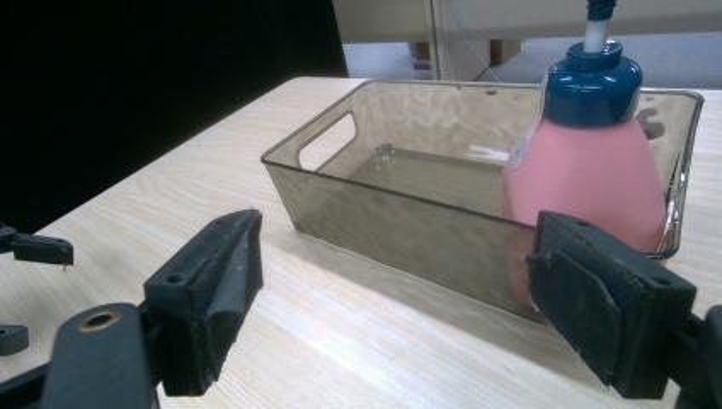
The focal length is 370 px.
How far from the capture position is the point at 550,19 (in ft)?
4.428

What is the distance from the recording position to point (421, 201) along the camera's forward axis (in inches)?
8.07

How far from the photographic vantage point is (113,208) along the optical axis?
0.452 m

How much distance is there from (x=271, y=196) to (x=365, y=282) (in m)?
0.165

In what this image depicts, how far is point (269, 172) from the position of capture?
0.291 m

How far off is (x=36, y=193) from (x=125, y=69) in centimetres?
36.9

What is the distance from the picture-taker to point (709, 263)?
222 millimetres

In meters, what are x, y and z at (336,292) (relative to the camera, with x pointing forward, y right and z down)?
(0.270, -0.018, 0.064)

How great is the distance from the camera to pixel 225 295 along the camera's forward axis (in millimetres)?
75

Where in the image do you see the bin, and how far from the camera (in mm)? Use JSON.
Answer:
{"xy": [383, 225], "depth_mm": 243}

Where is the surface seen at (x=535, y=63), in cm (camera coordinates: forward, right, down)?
(184.0, 87.5, -70.1)

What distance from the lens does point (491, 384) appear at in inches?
7.75

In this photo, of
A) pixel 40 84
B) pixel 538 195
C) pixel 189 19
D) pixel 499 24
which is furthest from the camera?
pixel 499 24

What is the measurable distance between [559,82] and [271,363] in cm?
22.4

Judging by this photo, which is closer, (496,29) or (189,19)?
(189,19)

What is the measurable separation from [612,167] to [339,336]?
179 mm

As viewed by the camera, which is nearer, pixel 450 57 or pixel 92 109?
pixel 92 109

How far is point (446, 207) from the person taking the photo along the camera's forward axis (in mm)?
197
